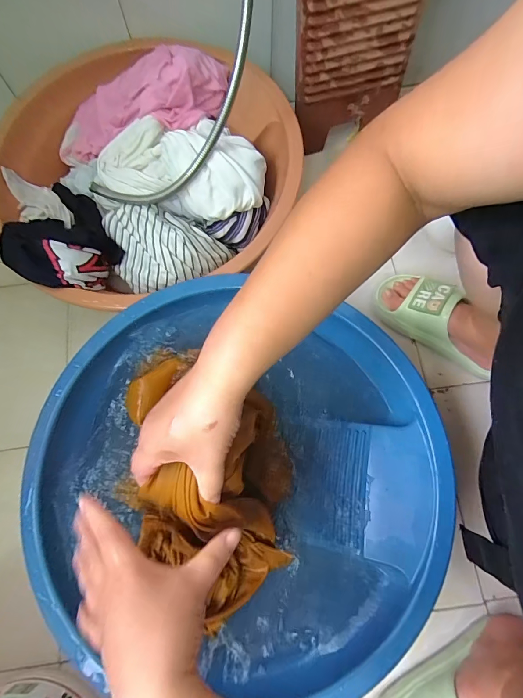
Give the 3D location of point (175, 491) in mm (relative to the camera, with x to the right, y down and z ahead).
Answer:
(-73, 122, 300)

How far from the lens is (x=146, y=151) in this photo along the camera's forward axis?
548mm

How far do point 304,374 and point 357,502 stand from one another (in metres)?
0.17

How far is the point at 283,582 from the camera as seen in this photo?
40.7cm

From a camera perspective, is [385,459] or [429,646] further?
[429,646]

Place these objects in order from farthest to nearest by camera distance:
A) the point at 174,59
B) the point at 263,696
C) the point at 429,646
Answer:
the point at 174,59 → the point at 429,646 → the point at 263,696

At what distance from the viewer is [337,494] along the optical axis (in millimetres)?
432

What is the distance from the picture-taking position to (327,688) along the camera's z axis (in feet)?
1.19

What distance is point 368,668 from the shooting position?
0.37 meters

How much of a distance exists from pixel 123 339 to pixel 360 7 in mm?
598

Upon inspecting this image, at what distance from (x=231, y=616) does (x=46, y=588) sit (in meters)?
0.21

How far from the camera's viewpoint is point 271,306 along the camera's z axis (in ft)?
0.81

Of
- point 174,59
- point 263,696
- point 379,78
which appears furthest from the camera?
point 379,78

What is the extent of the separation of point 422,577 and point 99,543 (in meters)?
0.34

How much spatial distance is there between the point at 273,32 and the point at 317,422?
0.70m

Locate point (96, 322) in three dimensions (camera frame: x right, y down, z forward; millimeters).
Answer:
(-289, -47, 616)

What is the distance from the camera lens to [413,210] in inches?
9.87

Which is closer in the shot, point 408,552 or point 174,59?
point 408,552

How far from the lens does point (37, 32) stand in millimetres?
591

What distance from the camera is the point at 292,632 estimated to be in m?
0.40

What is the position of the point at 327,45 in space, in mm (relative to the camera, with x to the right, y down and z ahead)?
(102, -474, 549)

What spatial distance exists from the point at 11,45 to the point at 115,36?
0.17m

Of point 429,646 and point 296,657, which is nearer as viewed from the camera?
point 296,657
